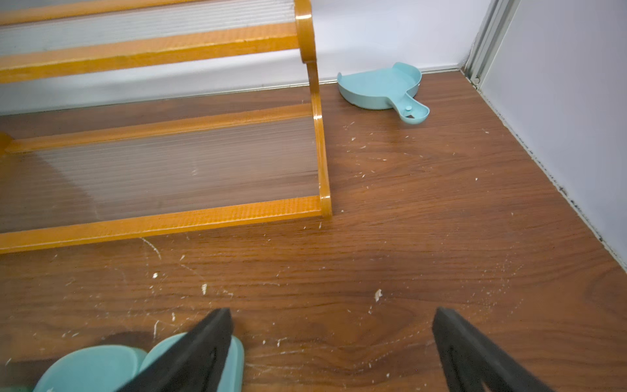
Should you shift left or right to be lined up with the outer teal case at (388,90)? Use a full sentence. -> Measured against the claw, the outer teal case at (388,90) lies right.
In gripper-forward terms, how far away is the outer teal case at (388,90) from the tips? Use a full sentence. -> To be level with the outer teal case at (388,90), the gripper must still advance 349 millimeters.
on the wrist cam picture how far up or down is the outer teal case at (388,90) from where the fingers aim
Use a full sentence. -> Aligning the fingers with the outer teal case at (388,90), as seen in the wrist camera, takes a vertical move of 72 millimeters up.
